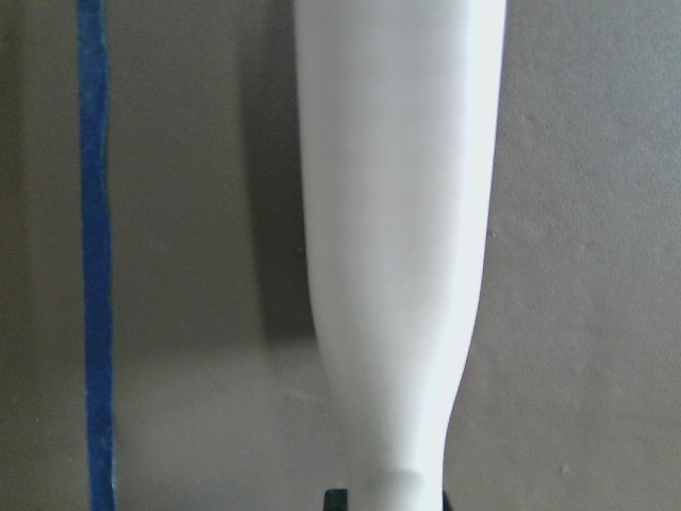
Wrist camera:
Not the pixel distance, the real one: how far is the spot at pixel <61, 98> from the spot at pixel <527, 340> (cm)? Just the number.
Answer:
17.6
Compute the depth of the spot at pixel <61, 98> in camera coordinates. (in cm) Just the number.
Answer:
16.0
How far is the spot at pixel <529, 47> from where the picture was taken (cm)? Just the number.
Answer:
15.3
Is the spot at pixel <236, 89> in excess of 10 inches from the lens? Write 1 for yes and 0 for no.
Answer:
0
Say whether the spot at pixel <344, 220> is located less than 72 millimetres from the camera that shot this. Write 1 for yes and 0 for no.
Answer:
0
